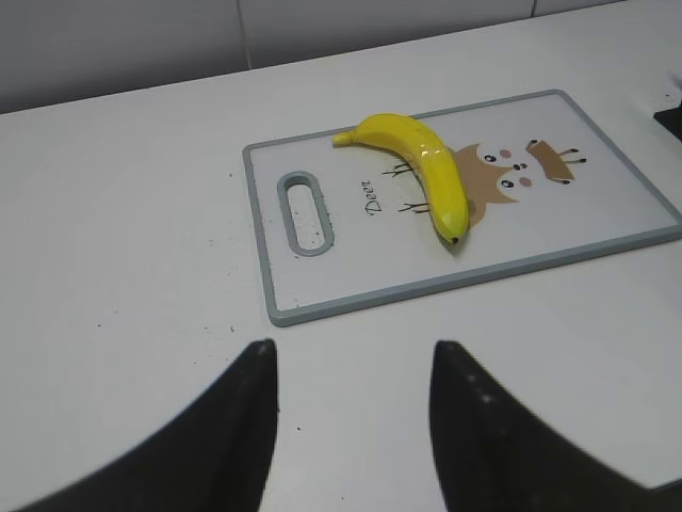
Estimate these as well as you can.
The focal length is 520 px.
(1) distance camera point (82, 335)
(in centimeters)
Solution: 40 centimeters.
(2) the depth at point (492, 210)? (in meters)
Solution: 0.46 meters.
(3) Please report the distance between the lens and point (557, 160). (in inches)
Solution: 20 inches.
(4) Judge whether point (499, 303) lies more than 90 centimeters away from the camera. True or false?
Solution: False.
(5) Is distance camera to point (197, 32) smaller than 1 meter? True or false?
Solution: True.
